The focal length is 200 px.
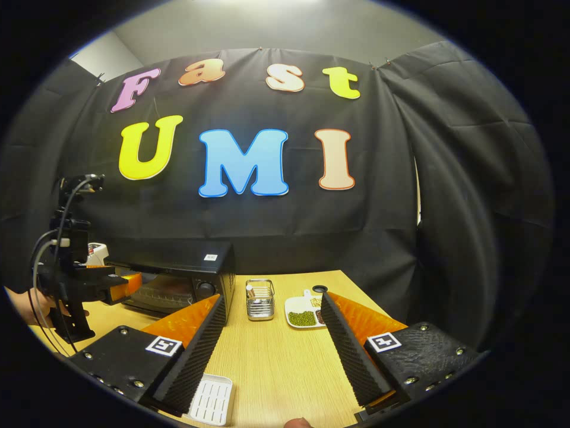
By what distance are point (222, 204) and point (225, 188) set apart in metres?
0.069

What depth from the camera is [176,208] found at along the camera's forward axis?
658 millimetres

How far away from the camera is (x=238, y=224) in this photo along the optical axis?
0.699 meters

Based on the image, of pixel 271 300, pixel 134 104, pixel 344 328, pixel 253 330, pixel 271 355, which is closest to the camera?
pixel 344 328

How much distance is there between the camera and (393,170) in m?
0.745

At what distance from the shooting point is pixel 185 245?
490 millimetres

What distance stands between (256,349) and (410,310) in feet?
2.781

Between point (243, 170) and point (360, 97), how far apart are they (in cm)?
74.1

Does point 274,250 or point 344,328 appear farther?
point 274,250

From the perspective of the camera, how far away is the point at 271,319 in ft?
1.361

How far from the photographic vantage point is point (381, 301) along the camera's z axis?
0.733m

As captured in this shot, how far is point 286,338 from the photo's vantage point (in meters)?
0.340

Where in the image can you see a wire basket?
[259, 299]

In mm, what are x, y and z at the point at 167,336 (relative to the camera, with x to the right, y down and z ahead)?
(-63, 76, 69)

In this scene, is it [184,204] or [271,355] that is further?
[184,204]

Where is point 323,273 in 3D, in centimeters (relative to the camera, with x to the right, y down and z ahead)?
(15.9, 26.6, 72.0)

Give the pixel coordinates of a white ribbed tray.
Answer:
(211, 400)

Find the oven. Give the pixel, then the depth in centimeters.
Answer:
[179, 264], 35.7 centimeters

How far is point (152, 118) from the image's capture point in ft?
1.963

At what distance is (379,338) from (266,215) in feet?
2.163
